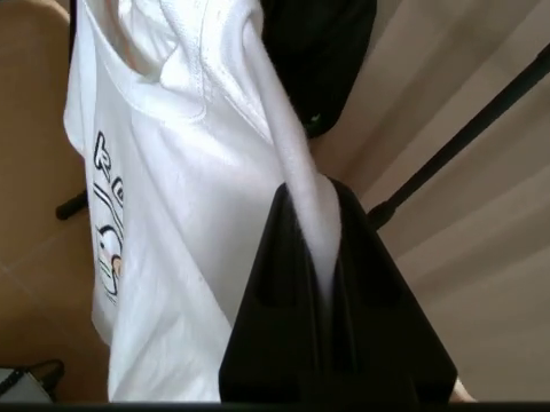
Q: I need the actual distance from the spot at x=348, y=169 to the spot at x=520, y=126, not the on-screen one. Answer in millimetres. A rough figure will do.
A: 493 mm
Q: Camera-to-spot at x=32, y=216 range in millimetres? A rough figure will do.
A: 1168 mm
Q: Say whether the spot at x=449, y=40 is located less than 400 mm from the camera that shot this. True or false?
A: False
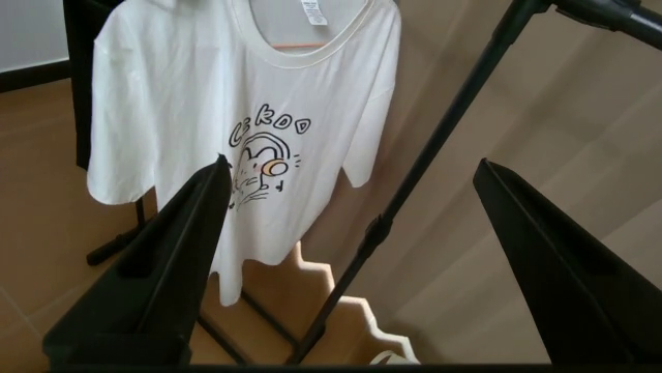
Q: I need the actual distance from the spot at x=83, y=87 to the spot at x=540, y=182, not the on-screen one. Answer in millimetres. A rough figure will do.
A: 918 mm
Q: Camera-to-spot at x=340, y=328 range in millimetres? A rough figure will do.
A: 1192 mm
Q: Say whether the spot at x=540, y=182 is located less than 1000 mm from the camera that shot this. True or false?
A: True
